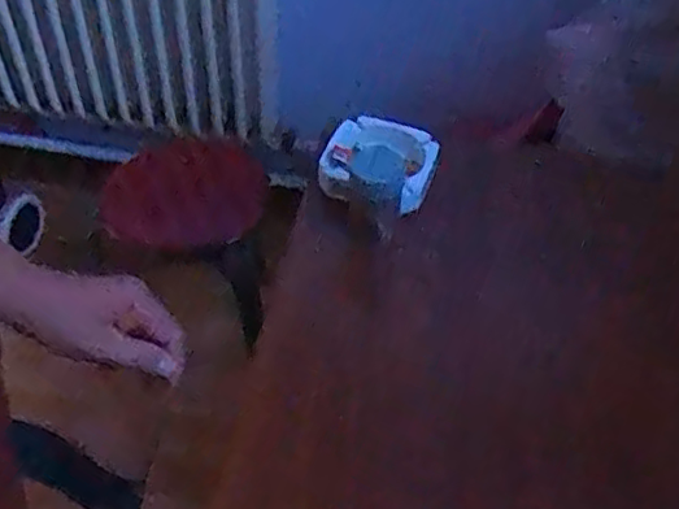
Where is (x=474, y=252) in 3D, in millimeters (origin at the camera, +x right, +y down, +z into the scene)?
(150, -2, 822)

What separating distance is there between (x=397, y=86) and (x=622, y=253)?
357mm

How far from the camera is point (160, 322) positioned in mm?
528

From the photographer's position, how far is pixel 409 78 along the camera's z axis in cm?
87.4

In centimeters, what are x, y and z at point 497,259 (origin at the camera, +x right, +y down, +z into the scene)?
(17.1, 0.5, 79.4)

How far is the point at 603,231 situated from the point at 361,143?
25.2 cm

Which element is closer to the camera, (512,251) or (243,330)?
(512,251)

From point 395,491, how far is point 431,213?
0.355 metres

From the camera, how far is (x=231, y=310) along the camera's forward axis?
1208mm

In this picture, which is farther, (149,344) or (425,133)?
(425,133)

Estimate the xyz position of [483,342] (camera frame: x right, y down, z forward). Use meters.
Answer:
(0.164, 0.100, 0.840)

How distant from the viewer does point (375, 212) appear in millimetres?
725

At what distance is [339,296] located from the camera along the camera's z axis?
847 mm

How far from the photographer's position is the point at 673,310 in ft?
2.175

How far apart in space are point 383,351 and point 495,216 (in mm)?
233

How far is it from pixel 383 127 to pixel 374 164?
0.054 meters

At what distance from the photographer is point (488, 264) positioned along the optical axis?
81.1cm

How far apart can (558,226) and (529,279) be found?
8.7 centimetres

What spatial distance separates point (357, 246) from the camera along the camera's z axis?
30.07 inches

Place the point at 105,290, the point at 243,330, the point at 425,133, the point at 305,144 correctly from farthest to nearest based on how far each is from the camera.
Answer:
the point at 305,144 → the point at 243,330 → the point at 425,133 → the point at 105,290

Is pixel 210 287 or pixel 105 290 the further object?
pixel 210 287

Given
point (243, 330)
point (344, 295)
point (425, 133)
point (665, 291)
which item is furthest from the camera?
point (243, 330)

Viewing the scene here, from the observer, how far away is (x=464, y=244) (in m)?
0.830
